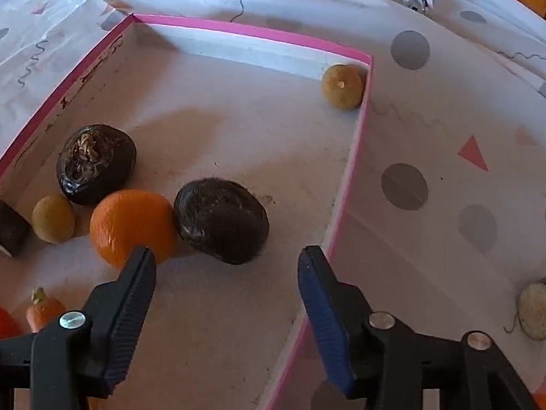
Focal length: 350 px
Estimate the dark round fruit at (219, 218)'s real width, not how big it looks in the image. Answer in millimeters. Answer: 43
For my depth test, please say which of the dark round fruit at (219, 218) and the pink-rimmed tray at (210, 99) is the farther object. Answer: pink-rimmed tray
